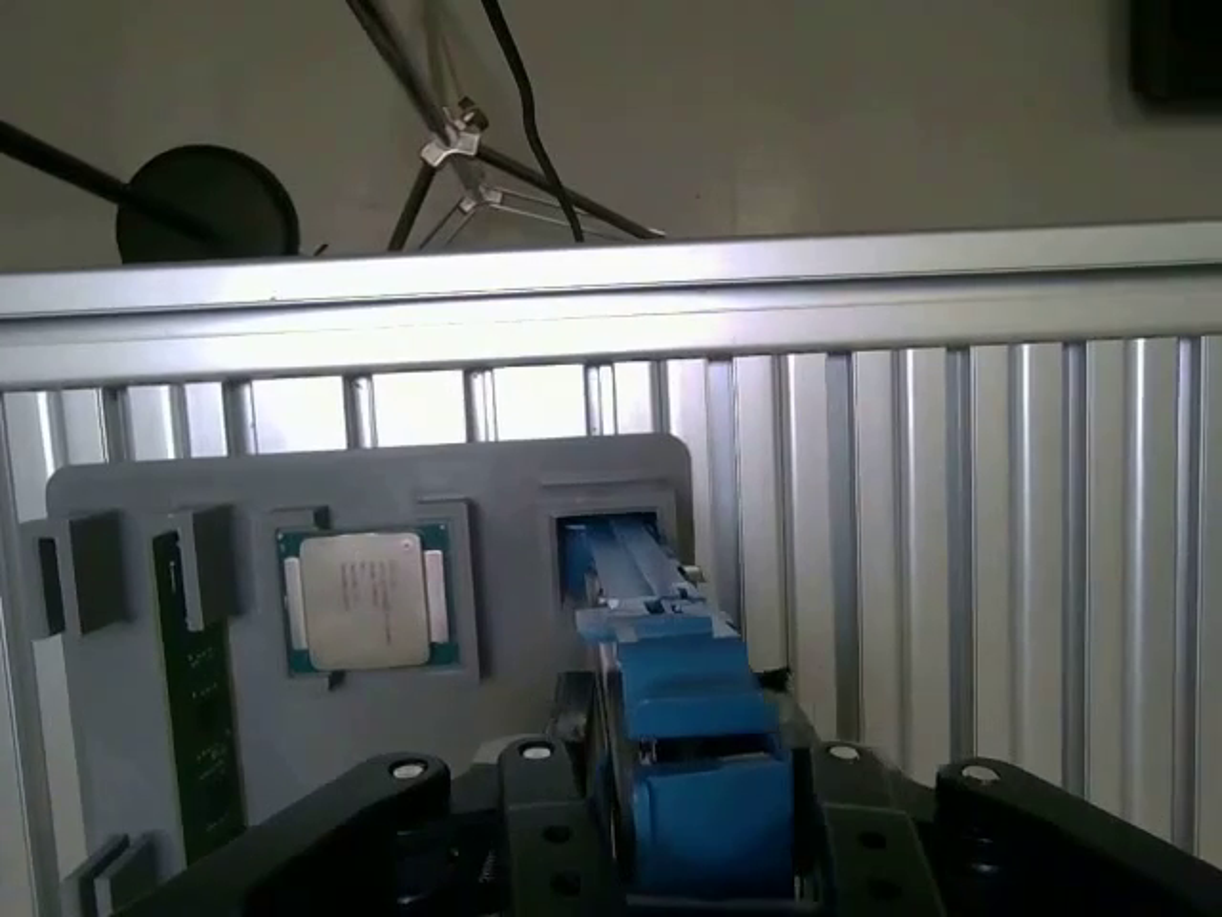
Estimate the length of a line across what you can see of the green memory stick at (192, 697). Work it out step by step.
Real size ≈ 1.9 cm
Endpoints: (169, 700), (232, 694)
Size in the image = √((232 − 169)² + (700 − 694)²) = 63 px
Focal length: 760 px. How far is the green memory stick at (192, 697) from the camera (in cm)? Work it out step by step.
Depth = focal length × real size / size in the image = 760 × 1.9 / 63 = 22.9 cm
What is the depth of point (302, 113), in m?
1.010
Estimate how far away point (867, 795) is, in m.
0.097
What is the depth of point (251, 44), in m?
1.005
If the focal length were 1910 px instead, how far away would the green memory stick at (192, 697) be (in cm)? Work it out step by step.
Depth = focal length × real size / size in the image = 1910 × 1.9 / 63 = 57.6 cm
